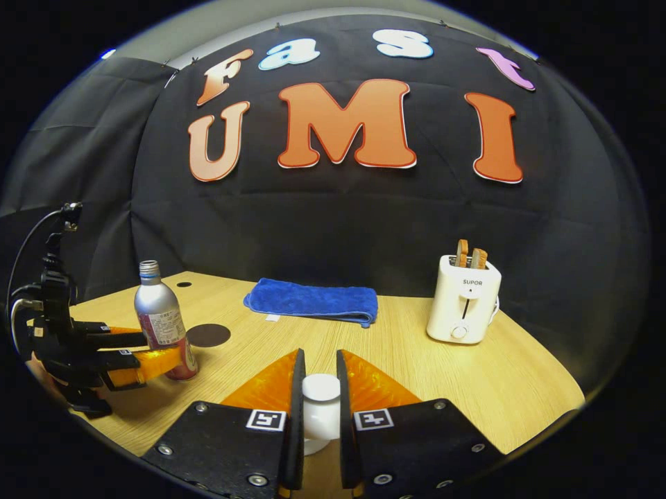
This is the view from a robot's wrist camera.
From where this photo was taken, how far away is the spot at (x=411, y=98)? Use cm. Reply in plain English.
Roughly 40.3cm from the viewpoint.
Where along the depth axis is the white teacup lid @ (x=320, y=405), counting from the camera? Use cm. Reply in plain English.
Approximately 8.6cm.
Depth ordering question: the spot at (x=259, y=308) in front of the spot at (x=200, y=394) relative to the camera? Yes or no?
No
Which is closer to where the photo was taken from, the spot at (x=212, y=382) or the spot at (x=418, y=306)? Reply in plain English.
The spot at (x=212, y=382), by the look of it.
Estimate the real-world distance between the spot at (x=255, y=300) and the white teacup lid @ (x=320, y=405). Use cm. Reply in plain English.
Somewhere around 46.7cm.
